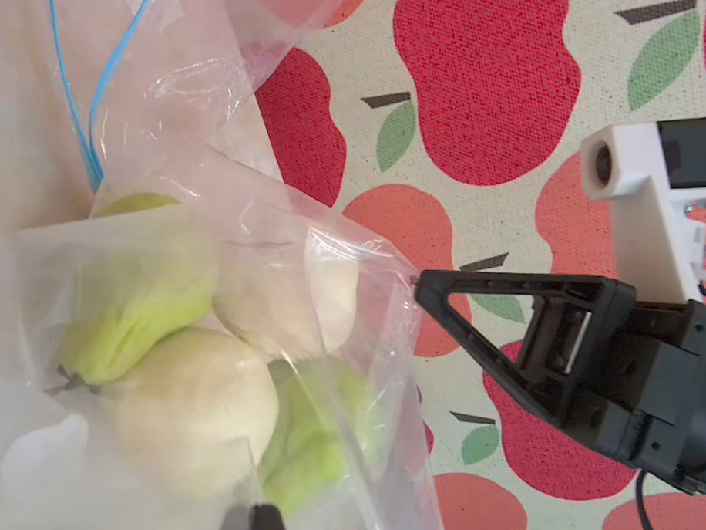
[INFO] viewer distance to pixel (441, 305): 0.254 m
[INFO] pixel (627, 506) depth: 0.606 m
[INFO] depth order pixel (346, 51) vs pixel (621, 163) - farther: pixel (346, 51)
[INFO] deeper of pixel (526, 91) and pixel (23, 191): pixel (526, 91)
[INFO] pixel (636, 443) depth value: 0.223 m
